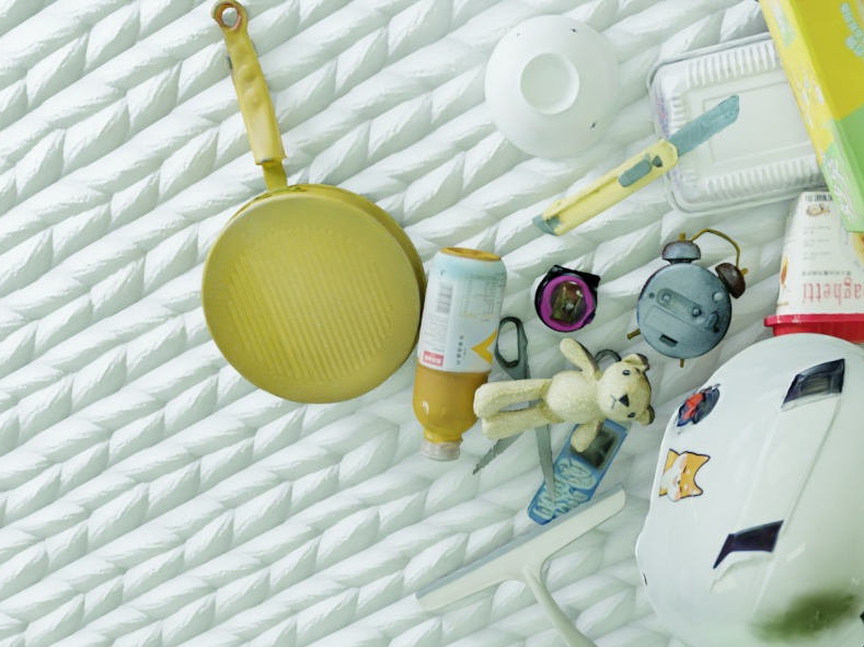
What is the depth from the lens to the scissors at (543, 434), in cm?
92.0
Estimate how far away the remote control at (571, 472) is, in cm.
94.0
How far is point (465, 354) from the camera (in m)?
0.861
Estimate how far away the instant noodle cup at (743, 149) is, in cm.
83.0
